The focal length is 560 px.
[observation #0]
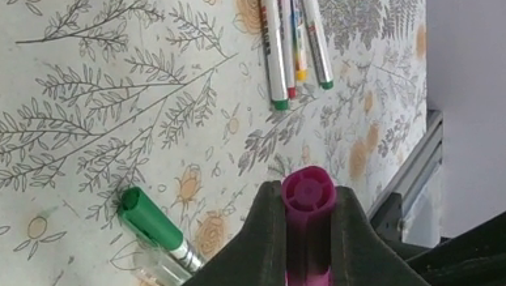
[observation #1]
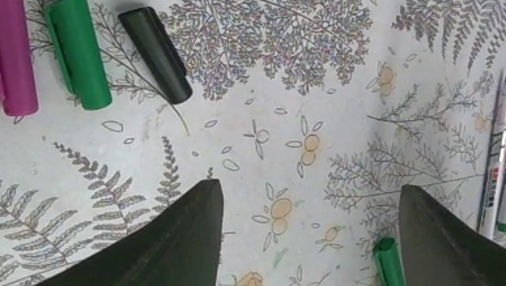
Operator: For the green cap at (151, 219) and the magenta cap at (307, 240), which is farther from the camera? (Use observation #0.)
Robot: green cap
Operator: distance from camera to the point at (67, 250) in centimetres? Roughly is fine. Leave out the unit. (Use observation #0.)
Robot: 24
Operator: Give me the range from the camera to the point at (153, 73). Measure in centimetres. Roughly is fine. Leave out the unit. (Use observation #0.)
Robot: 27
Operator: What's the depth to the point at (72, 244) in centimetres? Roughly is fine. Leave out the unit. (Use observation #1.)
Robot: 23
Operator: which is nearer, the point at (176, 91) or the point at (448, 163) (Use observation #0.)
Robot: point at (176, 91)
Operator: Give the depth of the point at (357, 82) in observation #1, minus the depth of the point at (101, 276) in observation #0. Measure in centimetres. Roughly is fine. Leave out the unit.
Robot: 4
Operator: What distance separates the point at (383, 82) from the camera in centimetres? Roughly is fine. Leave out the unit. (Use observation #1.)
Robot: 31
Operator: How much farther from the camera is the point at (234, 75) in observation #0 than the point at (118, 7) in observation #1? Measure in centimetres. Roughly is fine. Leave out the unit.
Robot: 10
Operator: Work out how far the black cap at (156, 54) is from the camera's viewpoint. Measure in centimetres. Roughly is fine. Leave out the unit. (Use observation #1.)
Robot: 22
